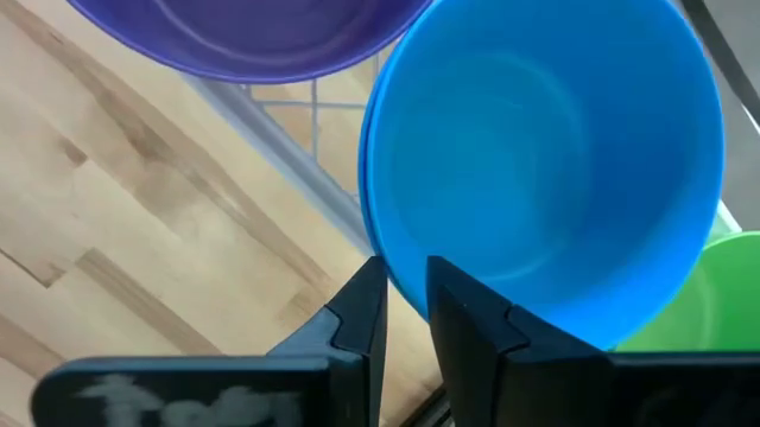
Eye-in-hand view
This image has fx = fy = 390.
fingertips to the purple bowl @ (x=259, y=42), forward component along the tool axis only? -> 5.8 cm
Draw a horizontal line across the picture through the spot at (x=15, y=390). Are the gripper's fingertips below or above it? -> above
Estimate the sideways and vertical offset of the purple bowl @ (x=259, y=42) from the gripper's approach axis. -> left by 5.5 cm and up by 6.4 cm
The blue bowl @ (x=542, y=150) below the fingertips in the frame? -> no
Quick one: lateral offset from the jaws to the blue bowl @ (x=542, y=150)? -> right by 5.3 cm
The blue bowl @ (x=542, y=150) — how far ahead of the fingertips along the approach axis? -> 5.5 cm
